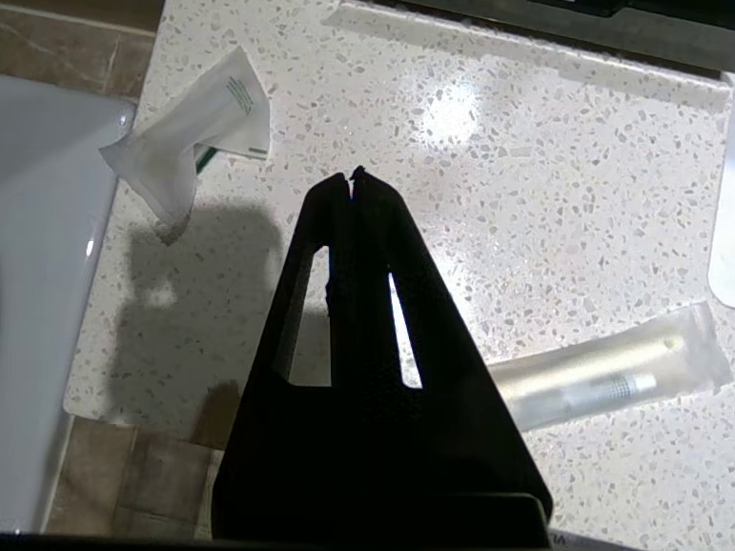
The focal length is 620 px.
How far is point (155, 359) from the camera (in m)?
0.328
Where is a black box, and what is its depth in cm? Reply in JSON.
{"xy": [577, 28], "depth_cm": 31.1}
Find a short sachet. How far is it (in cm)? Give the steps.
Pixel: (200, 130)
Endpoints: (135, 193), (266, 96)
Apparent span = √((266 − 135)² + (193 − 96)²) = 163 px
Physical span ≈ 8.5 cm
Depth = focal length × physical span ÷ apparent span = 620 × 8.5 ÷ 163 = 32.3 cm
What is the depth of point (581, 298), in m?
0.320
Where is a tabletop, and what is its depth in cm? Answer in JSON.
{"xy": [528, 190], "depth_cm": 32.7}
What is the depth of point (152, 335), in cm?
33.0
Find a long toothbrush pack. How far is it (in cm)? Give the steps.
Pixel: (608, 377)
Endpoints: (600, 338), (622, 409)
Apparent span = √((622 − 600)² + (409 − 338)²) = 74 px
Physical span ≈ 3.6 cm
Depth = focal length × physical span ÷ apparent span = 620 × 3.6 ÷ 74 = 30.2 cm
